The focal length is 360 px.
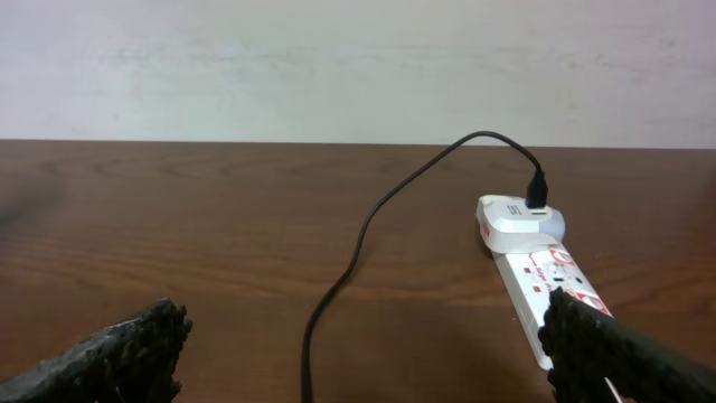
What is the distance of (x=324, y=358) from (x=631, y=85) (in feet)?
2.00

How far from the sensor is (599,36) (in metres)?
0.52

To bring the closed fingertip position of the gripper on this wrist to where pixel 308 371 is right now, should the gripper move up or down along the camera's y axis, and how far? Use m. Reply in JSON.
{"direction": "down", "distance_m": 0.088}

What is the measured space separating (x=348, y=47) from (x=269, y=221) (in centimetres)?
29.3

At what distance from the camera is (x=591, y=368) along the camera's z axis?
0.08 meters

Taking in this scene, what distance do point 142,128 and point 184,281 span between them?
40.0 centimetres

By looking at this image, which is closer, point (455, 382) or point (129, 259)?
point (455, 382)

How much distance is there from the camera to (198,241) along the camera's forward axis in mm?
392

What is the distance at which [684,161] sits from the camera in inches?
21.49

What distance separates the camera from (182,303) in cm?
31.7

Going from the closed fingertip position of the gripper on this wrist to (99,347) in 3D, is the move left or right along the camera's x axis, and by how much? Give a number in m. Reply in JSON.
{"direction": "left", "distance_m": 0.050}

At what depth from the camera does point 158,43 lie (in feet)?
1.80

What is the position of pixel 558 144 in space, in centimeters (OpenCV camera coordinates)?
(34.5, -9.2, 60.9)

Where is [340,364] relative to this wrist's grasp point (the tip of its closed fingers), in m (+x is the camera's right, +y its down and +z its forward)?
(-0.010, 0.085, 0.169)

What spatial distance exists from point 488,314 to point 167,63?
57.2 centimetres

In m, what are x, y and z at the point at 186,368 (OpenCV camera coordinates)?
(-0.123, 0.124, 0.264)

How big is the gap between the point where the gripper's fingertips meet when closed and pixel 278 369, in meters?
0.20

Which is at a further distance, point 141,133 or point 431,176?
point 141,133

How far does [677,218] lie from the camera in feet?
1.38

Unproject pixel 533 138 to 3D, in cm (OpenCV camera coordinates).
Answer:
(29.9, -10.3, 60.5)

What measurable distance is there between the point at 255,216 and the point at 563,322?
1.255 ft

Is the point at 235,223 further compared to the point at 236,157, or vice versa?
the point at 236,157

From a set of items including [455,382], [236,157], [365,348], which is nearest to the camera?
[455,382]

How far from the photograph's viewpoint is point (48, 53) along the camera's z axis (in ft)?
1.85

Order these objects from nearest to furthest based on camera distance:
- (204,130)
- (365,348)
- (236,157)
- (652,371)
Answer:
(652,371) < (365,348) < (236,157) < (204,130)

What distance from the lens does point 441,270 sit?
0.35m

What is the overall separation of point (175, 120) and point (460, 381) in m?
0.58
